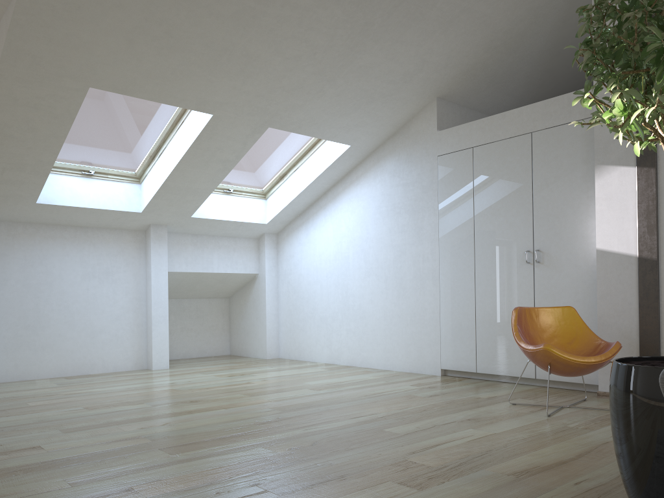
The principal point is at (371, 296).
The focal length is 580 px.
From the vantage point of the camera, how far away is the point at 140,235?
6.85m

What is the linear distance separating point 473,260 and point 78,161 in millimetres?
4153

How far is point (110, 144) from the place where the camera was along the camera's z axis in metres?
5.82

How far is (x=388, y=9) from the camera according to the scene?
180 inches

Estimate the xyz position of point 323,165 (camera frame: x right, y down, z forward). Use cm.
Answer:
(-56, -152, 668)

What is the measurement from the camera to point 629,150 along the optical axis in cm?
430

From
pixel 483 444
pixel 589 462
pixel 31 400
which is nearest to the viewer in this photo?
pixel 589 462

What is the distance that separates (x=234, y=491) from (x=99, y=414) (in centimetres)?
222

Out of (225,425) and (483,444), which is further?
(225,425)

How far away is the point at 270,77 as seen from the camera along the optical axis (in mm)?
4942

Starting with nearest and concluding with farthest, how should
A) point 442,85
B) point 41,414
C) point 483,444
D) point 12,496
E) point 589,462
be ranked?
point 12,496 → point 589,462 → point 483,444 → point 41,414 → point 442,85

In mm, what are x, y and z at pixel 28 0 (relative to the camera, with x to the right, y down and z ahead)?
(-2189, -1888, 3665)

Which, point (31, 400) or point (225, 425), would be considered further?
point (31, 400)

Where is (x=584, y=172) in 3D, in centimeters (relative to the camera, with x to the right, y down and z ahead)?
(175, -102, 472)

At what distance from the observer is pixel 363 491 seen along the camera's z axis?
7.79 feet

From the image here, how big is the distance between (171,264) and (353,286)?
2291mm

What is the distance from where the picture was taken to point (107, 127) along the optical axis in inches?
219

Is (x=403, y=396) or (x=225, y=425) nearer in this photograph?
(x=225, y=425)

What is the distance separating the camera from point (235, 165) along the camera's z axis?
19.9ft

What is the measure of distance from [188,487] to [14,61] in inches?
136

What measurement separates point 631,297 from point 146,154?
16.2 ft

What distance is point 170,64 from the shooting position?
4.50 meters

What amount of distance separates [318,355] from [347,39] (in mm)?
3876
